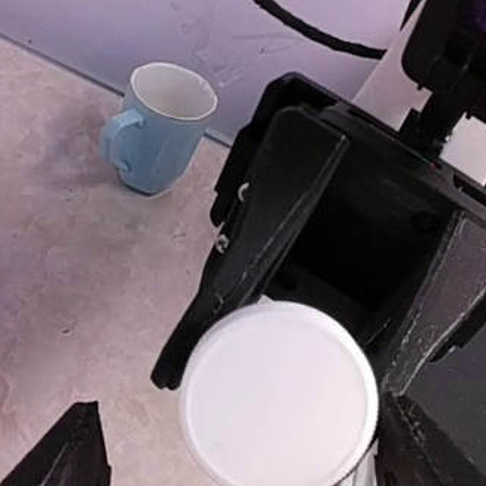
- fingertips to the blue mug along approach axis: 14.3 inches
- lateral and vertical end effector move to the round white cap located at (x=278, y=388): 0.2 inches right; 1.2 inches up
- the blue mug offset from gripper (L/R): 3.0 inches left
